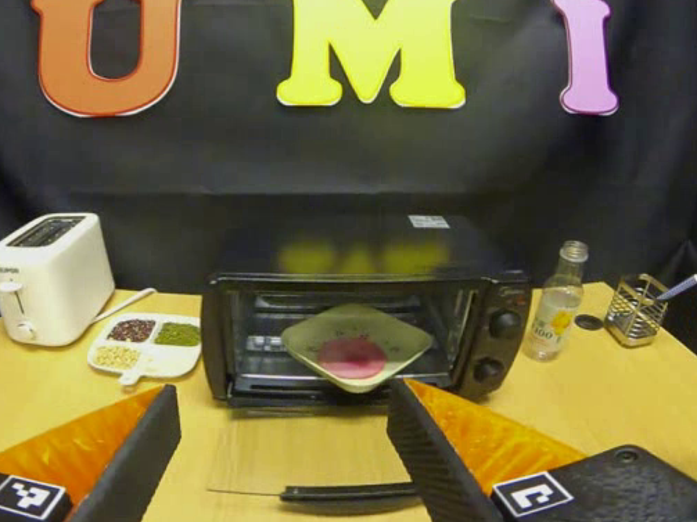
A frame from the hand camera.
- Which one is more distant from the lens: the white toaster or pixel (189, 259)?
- Pixel (189, 259)
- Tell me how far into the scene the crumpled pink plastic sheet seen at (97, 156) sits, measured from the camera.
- This image doesn't seem to have a crumpled pink plastic sheet in it.
